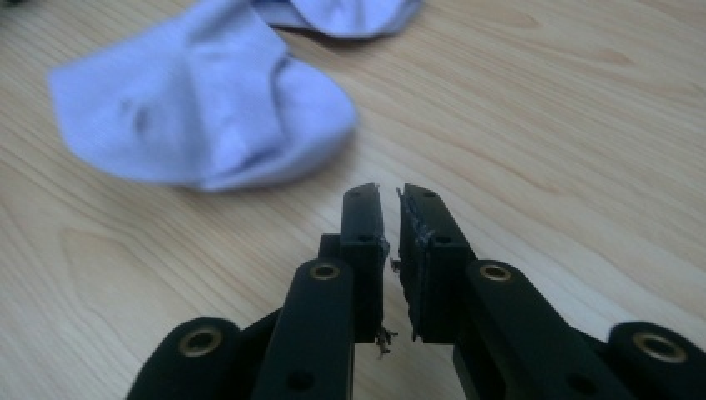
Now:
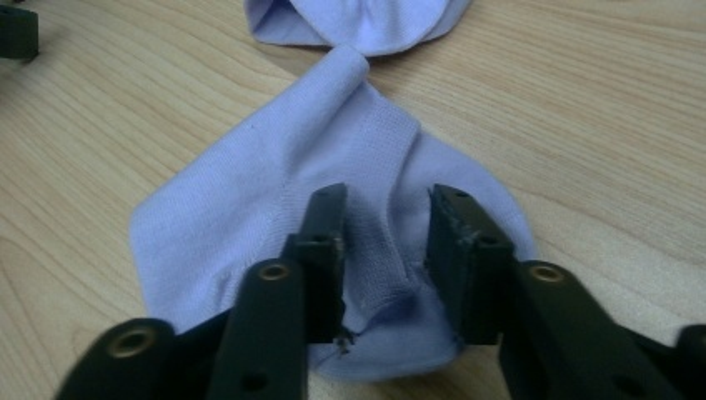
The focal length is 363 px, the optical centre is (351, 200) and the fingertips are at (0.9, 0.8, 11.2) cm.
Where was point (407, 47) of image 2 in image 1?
[367, 35]
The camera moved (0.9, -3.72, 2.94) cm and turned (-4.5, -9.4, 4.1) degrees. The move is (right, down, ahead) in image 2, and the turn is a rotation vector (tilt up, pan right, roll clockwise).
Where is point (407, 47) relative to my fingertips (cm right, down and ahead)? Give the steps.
In image 1: (367, 35)
Lens distortion: small
Corrected for the turn = (367, 35) rotated by (4.5, 9.4, -4.1) degrees = (416, -7)
Disparity in y = -7 - 47 = -54 px
Pixels from centre = -7 - 200 = -207 px
Depth = (focal length · move down - pixels from centre · move ahead) / disparity = (363 · (-3.72) - (-207) · 2.94) / (-54) = (-1350.36 - (-608.58)) / (-54) = -741.78 / (-54) = 13.7 cm
Right of the camera = (x - centre x) · depth / focal length = (407 - 351) · 13.7 / 363 = 2.1 cm
Down from the camera = (y - centre y) · depth / focal length = (47 - 200) · 13.7 / 363 = -5.8 cm
From the fingertips = (right, down, depth) - fingertips = (2.1, -5.8, 13.7) - (0.9, 0.8, 11.2) = (1.2, -6.6, 2.5) cm
Would the fingertips close on that exact spot? no
